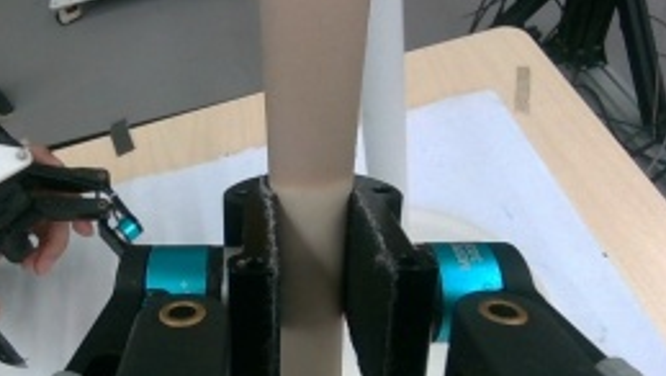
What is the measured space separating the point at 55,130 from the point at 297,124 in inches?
72.78

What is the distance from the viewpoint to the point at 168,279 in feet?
0.268

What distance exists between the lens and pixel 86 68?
1.888m

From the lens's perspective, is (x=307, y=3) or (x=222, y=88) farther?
(x=222, y=88)

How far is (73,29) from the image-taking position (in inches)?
81.07

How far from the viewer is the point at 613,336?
0.389m

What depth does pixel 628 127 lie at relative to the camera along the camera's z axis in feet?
4.436

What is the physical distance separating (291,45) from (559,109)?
523 millimetres

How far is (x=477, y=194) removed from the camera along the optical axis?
0.481 metres

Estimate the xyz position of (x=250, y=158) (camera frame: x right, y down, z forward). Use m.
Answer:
(-0.079, -0.028, 0.528)

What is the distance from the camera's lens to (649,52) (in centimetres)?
127.6

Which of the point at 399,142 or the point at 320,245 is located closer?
the point at 320,245

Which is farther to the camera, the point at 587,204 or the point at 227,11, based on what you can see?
the point at 227,11

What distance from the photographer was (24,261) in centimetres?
37.7

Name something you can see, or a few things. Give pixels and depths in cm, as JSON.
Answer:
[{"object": "handle", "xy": [317, 88], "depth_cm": 8.5}]

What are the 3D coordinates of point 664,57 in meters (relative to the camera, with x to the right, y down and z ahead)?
(0.813, -0.322, 1.530)

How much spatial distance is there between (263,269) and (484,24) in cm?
182.5

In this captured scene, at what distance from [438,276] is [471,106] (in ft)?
1.588
